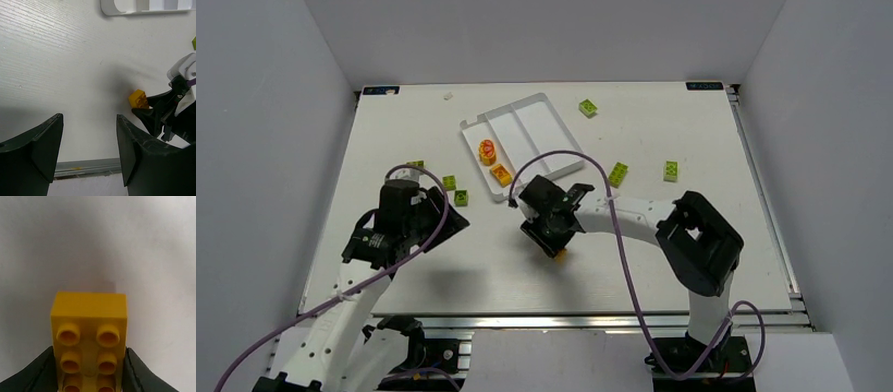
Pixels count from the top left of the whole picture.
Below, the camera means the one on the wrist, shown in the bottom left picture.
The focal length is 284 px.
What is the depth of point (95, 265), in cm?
13.4
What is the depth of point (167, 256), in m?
0.132
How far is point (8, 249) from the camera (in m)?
0.130
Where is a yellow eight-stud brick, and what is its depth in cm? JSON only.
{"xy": [88, 318], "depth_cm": 11.4}
